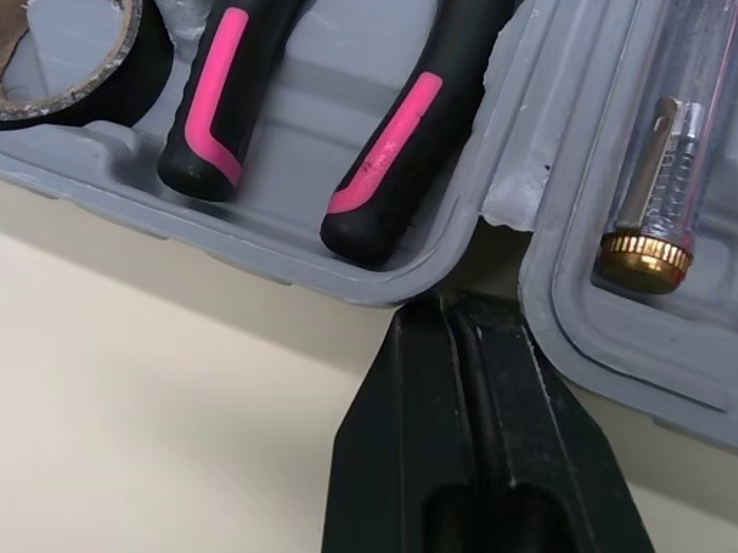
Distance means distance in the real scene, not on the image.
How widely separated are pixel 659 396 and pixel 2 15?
0.138 metres

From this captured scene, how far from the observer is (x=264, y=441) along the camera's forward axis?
0.101m

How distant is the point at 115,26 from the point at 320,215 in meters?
0.058

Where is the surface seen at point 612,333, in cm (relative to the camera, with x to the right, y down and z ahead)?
(3.2, 0.7, 7.2)

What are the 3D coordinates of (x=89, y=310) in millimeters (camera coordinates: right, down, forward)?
(-54, 6, 111)

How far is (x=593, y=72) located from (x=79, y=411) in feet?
0.347

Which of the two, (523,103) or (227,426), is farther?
(227,426)

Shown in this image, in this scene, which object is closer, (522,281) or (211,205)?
(522,281)

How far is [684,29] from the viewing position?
91 mm

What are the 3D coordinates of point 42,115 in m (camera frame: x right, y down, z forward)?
(-0.059, -0.029, 0.102)

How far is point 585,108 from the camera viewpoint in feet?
0.258

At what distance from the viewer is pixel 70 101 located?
4.06 inches

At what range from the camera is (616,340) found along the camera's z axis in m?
0.071

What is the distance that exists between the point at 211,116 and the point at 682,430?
8.6cm

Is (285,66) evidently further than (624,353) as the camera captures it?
Yes

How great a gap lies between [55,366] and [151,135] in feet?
0.156

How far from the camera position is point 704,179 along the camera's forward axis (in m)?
0.085

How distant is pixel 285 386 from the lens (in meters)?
0.102

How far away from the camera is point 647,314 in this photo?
0.239 ft

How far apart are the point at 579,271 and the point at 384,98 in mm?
51

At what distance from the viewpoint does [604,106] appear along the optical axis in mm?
79
